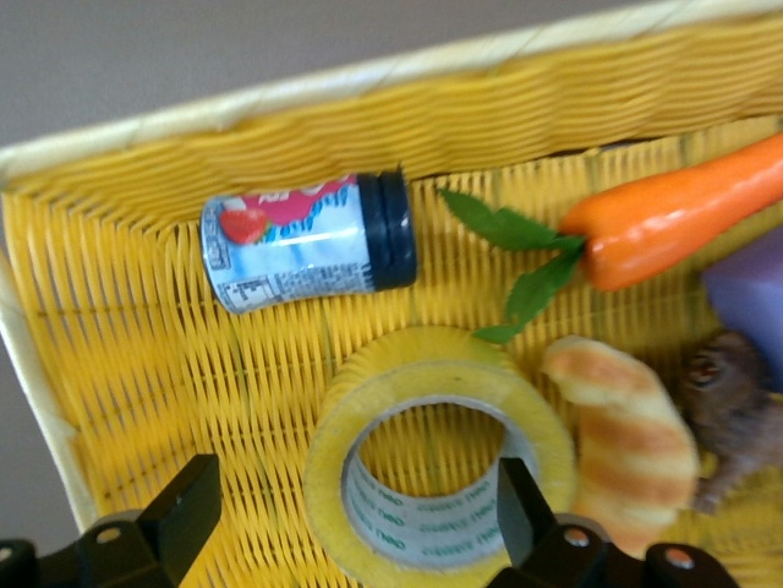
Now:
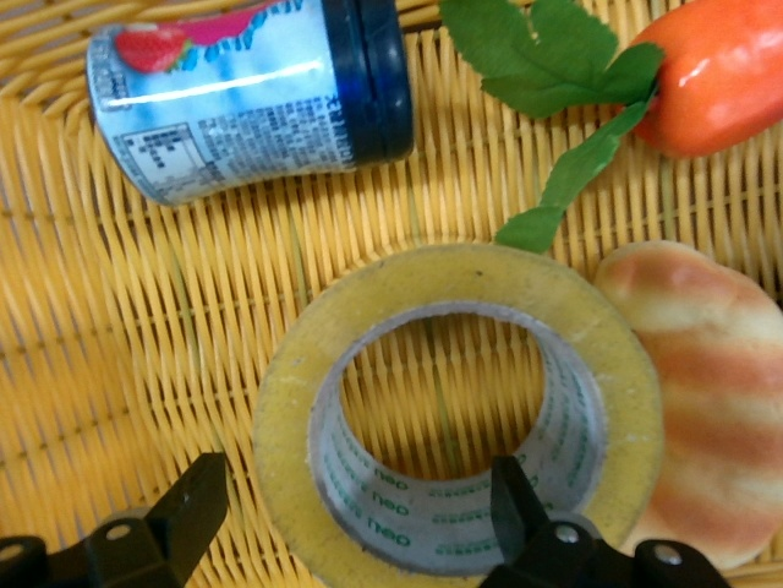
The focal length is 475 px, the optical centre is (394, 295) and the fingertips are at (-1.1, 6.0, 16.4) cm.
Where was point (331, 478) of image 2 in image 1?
[353, 503]
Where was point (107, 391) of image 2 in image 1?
[180, 430]
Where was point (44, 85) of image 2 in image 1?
[148, 217]
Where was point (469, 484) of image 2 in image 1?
[446, 501]
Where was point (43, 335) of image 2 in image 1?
[141, 392]
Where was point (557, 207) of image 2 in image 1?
[515, 320]
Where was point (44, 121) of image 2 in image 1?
[144, 239]
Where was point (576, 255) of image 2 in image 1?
[530, 340]
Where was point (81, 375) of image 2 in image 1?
[164, 419]
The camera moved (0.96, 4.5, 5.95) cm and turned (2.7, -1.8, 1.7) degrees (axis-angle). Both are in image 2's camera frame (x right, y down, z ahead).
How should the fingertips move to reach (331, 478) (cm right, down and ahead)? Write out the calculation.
Match in image 1: (353, 503)
Lens distortion: small
Corrected for the turn = (353, 503) rotated by (-2.7, 1.8, -1.7) degrees = (374, 531)
Shift in y = 531 - 478 = 53 px
Pixels from centre = 531 - 295 = 236 px
Depth = (focal length * move down - pixels from centre * move ahead) / shift = (475 * 4.5 - 236 * 5.95) / 53 = (2137.5 - 1404.2) / 53 = 733.3 / 53 = 13.8 cm
Right of the camera = (x - centre x) * depth / focal length = (331 - 394) * 13.8 / 475 = -1.8 cm
Down from the camera = (y - centre y) * depth / focal length = (478 - 295) * 13.8 / 475 = 5.3 cm
Offset = (right, down, depth) - fingertips = (-1.8, 5.3, 13.8) - (-1.1, 6.0, 16.4) = (-0.7, -0.7, -2.6) cm
If I closed now, would that point be between the fingertips? yes
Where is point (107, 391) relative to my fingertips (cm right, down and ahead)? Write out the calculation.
Match in image 1: (180, 430)
Lens distortion: small
Corrected for the turn = (180, 430) rotated by (-2.7, 1.8, -1.7) degrees = (199, 459)
Shift in x = 199 - 107 = 92 px
Pixels from centre = 199 - 394 = -195 px
Depth = (focal length * move right - pixels from centre * move ahead) / shift = (475 * 0.96 - (-195) * 5.95) / 92 = (456 - (-1160.25)) / 92 = 1616.25 / 92 = 17.6 cm
Right of the camera: about -10.8 cm
Down from the camera: about 3.6 cm
Offset = (right, down, depth) - fingertips = (-10.8, 3.6, 17.6) - (-1.1, 6.0, 16.4) = (-9.7, -2.4, 1.2) cm
If I closed now, would that point be between the fingertips? no
